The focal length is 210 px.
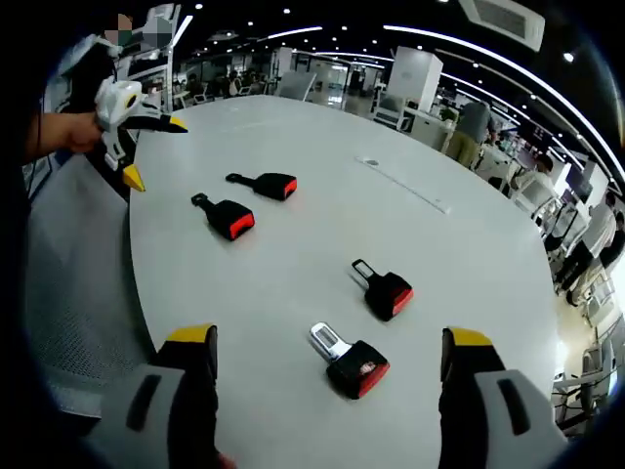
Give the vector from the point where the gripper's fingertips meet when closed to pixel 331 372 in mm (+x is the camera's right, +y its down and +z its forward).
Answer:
(7, 67, 43)

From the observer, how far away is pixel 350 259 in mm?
293

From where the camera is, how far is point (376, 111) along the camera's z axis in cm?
274.3

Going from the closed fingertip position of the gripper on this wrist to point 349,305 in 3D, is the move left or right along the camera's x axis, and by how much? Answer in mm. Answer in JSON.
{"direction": "right", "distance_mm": 32}

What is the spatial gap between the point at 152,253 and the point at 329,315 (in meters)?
0.28

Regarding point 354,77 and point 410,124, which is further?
point 354,77

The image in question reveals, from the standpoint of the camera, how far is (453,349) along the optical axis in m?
0.07

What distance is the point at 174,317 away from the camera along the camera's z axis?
189mm

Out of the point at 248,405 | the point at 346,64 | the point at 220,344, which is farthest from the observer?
the point at 346,64

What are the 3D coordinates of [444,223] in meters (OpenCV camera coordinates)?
(0.278, -0.035, 0.400)

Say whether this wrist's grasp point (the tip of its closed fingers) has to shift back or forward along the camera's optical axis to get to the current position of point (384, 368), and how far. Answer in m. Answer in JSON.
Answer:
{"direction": "forward", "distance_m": 0.038}

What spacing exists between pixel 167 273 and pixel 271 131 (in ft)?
2.06

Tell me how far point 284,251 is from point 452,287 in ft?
0.89

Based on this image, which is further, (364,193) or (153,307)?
(364,193)

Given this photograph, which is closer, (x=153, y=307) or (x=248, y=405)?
(x=248, y=405)

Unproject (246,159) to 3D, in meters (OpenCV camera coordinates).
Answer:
(-0.188, -0.204, 0.482)

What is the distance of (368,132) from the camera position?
842 mm

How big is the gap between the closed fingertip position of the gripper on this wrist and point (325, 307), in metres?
0.11

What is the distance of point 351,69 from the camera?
4.44m

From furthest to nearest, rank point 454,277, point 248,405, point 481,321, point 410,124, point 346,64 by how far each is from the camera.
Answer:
point 346,64
point 410,124
point 454,277
point 481,321
point 248,405

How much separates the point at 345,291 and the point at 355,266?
41 mm

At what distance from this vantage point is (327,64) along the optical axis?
4.38 metres

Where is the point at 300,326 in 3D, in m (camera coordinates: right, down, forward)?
(-0.022, 0.098, 0.214)

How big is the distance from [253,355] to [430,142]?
11.224 ft

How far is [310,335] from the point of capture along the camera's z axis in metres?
0.21

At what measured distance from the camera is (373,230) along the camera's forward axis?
34.6 cm

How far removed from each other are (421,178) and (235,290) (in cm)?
57.3
